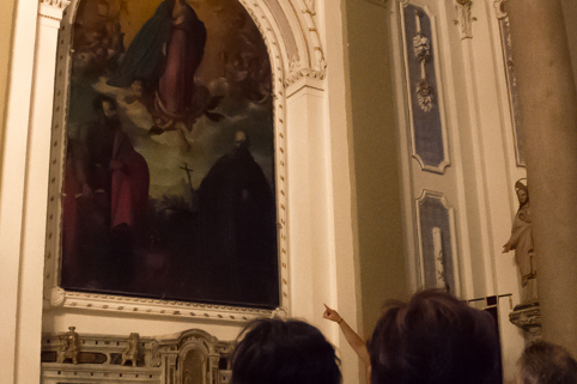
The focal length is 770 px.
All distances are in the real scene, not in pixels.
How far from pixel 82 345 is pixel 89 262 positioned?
0.79 m

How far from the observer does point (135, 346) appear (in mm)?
6993

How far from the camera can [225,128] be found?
27.8 feet

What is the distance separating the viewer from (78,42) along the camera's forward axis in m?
7.83

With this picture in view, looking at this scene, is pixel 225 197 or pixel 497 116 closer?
pixel 225 197

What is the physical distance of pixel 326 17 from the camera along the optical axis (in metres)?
9.43

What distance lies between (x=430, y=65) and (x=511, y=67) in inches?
40.5

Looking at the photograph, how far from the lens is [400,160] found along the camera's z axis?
30.7 feet

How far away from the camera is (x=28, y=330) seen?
654cm

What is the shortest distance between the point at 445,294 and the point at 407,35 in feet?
29.0

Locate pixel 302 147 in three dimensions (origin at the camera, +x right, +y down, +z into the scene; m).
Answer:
(0.16, -0.51, 8.86)

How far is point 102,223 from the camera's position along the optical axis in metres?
7.35

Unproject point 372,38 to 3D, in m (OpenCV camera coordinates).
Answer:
(1.05, -1.90, 9.59)

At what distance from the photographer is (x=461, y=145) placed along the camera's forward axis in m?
9.98

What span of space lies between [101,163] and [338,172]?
8.85 feet

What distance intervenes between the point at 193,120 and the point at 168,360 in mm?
2635

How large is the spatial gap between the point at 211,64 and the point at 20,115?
238 cm

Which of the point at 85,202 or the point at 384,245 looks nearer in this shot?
the point at 85,202

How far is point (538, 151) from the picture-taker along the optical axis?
331 inches

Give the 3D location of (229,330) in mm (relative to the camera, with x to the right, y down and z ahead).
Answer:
(-604, 1417, 7761)
